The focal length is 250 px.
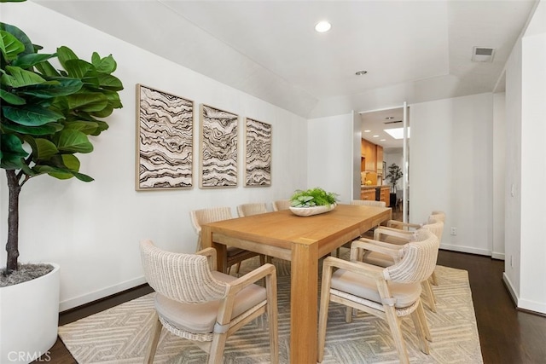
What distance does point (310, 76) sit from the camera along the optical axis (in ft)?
12.2

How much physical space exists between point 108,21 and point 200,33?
2.65ft

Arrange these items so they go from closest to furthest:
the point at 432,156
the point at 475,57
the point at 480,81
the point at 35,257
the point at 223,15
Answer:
the point at 35,257 < the point at 223,15 < the point at 475,57 < the point at 480,81 < the point at 432,156

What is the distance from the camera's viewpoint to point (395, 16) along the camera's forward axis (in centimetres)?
231

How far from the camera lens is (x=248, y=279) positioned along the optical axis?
127cm

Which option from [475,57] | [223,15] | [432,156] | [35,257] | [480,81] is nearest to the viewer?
[35,257]

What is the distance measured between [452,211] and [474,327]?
2606 mm

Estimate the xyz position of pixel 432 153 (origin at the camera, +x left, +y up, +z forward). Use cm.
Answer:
(-268, 47, 420)

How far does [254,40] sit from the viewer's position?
276cm

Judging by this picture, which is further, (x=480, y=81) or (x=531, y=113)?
(x=480, y=81)

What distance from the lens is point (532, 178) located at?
2.17 m

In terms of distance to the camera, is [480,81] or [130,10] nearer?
[130,10]

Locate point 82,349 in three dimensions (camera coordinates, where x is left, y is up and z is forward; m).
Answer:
(1.25, -1.10, 1.64)

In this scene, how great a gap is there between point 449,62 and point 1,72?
4182 millimetres

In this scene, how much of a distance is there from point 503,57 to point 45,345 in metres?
4.83

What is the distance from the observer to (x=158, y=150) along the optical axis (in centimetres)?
268

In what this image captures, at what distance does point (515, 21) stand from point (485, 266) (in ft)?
9.35

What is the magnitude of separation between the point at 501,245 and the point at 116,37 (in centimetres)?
541

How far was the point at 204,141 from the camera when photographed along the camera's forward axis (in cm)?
316

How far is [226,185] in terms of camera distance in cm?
351

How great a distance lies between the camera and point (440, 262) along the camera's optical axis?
11.5 feet

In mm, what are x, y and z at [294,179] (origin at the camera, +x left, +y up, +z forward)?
(-436, 51, 4996)

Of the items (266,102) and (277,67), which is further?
(266,102)
